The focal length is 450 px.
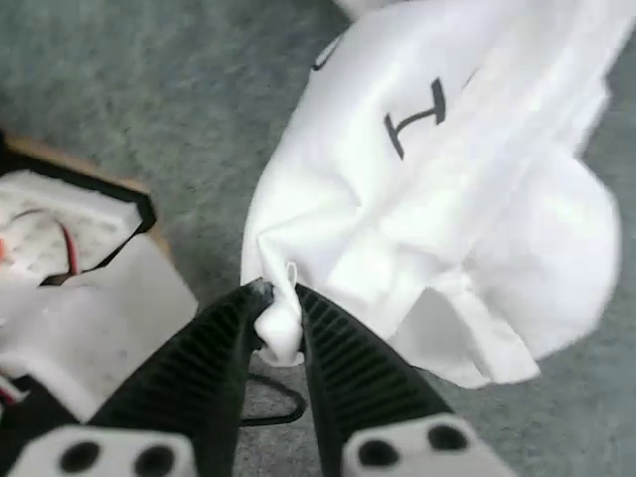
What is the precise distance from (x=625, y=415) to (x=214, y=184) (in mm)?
264

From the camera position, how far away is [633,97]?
178 mm

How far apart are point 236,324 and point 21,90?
13.9 centimetres

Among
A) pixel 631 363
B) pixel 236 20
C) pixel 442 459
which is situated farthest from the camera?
pixel 631 363

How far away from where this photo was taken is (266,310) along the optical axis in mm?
121

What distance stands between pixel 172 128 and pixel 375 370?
133 mm

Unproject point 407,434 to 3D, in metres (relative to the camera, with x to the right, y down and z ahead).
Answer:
(0.016, 0.034, 0.077)

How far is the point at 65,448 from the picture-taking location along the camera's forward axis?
2.84 inches

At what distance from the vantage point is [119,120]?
0.182 metres

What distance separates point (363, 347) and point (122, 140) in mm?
137

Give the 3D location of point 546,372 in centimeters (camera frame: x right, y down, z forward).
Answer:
(12.5, 7.5, 24.3)

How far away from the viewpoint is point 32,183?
181 mm

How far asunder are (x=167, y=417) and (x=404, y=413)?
4.4 centimetres

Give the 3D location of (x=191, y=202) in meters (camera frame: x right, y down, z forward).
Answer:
(-0.053, -0.013, 0.199)

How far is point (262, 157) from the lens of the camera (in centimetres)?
19.0

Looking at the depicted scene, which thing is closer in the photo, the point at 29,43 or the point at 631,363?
the point at 29,43

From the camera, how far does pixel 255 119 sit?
18.3 centimetres

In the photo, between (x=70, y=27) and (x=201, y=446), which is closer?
(x=201, y=446)

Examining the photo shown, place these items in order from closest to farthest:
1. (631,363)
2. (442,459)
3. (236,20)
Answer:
(442,459)
(236,20)
(631,363)

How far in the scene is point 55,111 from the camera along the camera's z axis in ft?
0.590

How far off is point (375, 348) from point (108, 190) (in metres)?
0.138

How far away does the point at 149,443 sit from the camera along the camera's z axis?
2.89 inches

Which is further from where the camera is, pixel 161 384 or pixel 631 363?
pixel 631 363
